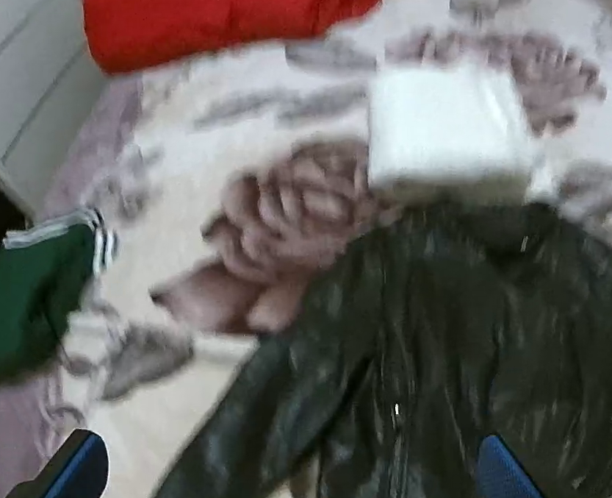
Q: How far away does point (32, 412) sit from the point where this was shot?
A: 22.2 inches
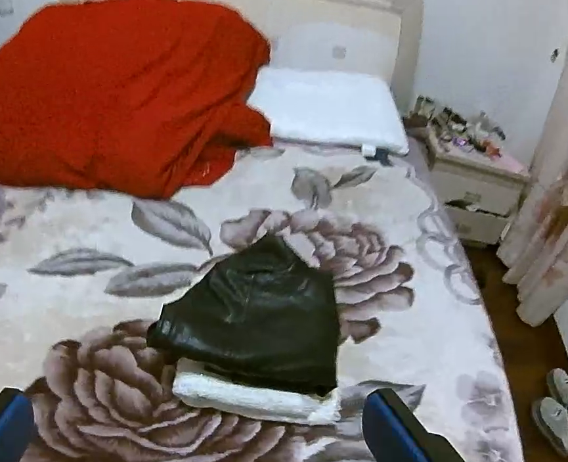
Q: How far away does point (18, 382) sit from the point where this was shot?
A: 18.7 inches
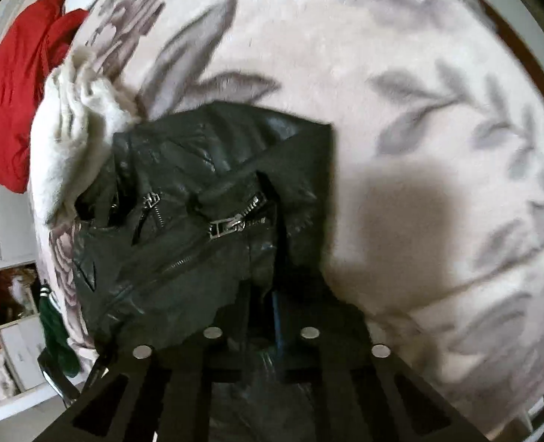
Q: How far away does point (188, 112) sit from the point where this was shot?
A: 9.0 inches
